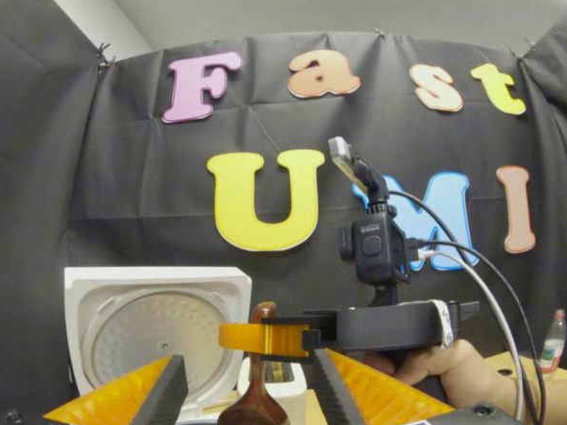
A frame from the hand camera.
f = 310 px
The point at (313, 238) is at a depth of 876 millimetres.
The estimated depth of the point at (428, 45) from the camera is 1007 millimetres.
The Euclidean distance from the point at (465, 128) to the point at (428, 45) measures 474 millimetres.
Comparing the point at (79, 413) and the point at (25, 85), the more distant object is the point at (25, 85).
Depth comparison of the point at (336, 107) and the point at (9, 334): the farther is the point at (336, 107).
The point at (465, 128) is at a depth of 895 millimetres.
